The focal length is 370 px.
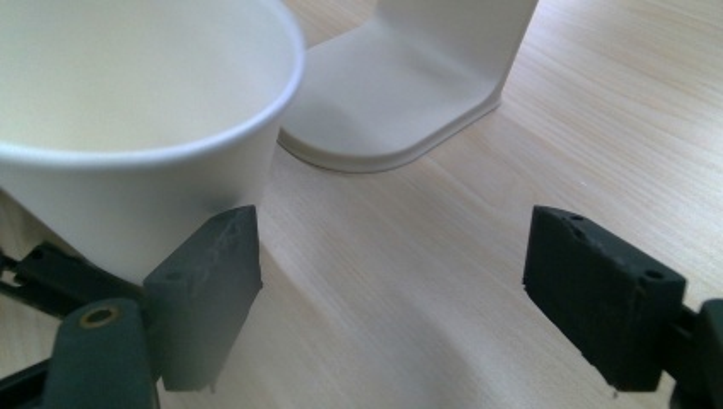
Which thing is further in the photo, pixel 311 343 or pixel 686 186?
pixel 686 186

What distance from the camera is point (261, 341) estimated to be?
5.27 inches

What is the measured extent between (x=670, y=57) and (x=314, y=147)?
0.888 ft

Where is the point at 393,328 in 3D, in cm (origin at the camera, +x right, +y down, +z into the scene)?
(1.2, 4.6, 13.9)

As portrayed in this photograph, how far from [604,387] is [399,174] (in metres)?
0.12

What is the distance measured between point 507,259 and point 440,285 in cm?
3.3

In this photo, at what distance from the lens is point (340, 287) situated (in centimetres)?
14.8

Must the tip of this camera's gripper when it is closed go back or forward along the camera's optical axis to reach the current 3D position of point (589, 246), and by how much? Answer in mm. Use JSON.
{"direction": "back", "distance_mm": 42}

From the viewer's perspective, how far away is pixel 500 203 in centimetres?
17.7

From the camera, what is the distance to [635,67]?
254 mm

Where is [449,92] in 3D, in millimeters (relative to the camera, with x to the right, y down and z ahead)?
(51, -64, 209)

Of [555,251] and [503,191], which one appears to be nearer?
[555,251]

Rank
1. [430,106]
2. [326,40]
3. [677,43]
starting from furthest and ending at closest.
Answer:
1. [677,43]
2. [326,40]
3. [430,106]

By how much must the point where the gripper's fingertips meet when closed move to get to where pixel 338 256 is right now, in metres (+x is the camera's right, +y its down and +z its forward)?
(-0.018, 0.013, 0.044)

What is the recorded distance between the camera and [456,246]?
0.531 feet

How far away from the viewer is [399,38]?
9.24 inches

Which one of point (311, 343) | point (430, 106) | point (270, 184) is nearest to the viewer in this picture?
point (311, 343)

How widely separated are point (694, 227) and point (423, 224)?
0.13 meters

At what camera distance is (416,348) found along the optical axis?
13.5 cm

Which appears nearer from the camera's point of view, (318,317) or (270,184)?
(318,317)

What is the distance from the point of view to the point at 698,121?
0.22 meters

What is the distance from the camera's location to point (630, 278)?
61 mm

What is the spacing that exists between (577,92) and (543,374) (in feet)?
0.59

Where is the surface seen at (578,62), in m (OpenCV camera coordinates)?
(0.151, -0.099, 0.254)

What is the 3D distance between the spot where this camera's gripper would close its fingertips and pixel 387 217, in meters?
0.06

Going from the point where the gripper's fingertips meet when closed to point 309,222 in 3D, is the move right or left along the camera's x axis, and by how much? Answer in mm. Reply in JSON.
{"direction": "left", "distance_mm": 32}

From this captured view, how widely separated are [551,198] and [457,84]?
83 mm
